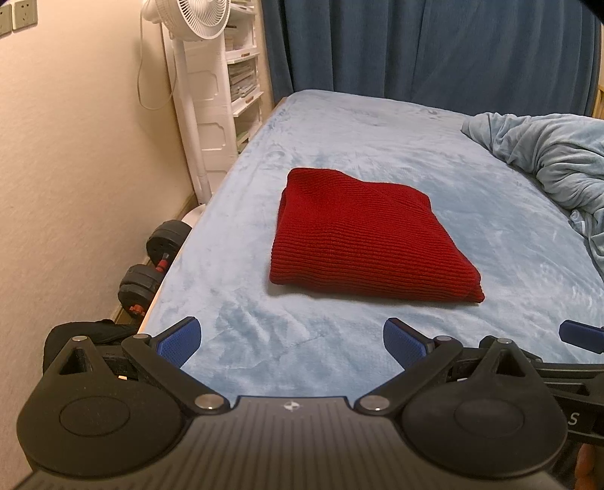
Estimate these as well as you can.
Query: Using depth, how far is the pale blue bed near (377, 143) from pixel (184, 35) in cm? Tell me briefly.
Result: Estimated: 67.7cm.
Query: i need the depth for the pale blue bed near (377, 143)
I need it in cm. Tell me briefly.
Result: 81.2cm from the camera.
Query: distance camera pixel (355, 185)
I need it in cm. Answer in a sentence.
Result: It's 45.3cm away.
